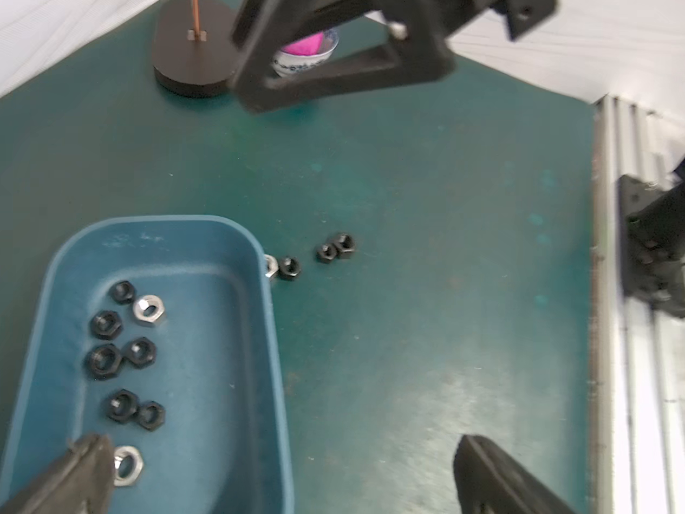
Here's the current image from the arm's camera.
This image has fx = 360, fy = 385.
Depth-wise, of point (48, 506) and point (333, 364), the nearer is point (48, 506).
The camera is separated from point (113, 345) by 0.266 m.
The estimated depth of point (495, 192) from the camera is 0.500 m.
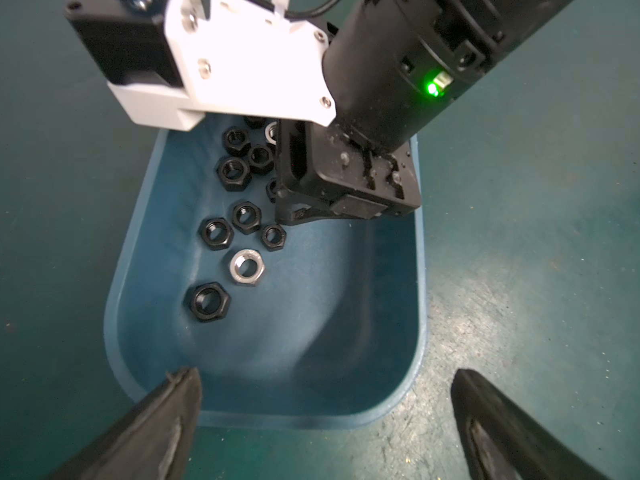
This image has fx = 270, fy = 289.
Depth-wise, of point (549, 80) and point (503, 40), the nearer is point (503, 40).
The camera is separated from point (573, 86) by 0.320 m.
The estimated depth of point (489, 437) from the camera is 0.079 m.
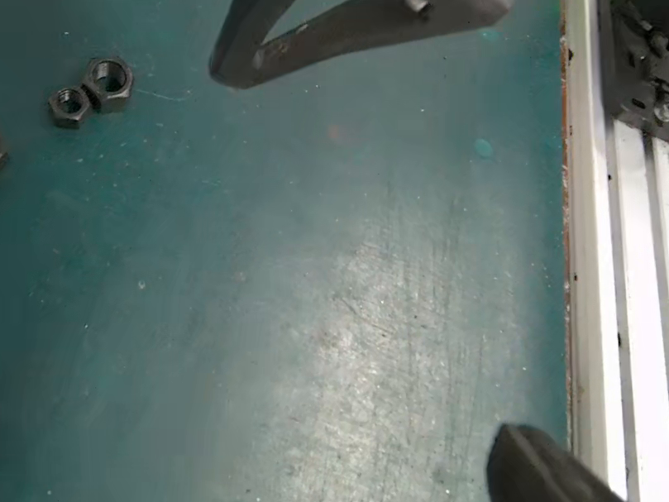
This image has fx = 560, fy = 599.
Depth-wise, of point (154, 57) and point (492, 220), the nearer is point (154, 57).
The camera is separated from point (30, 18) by 0.240 m.
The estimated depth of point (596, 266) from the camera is 0.350 m.
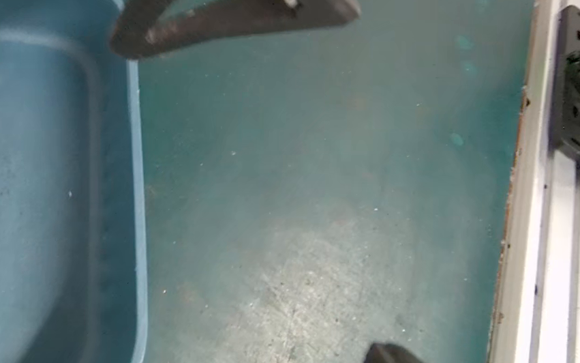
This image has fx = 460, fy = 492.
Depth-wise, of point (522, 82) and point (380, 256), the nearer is point (380, 256).
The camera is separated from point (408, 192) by 0.408 m.
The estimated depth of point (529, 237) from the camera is 0.454 m.
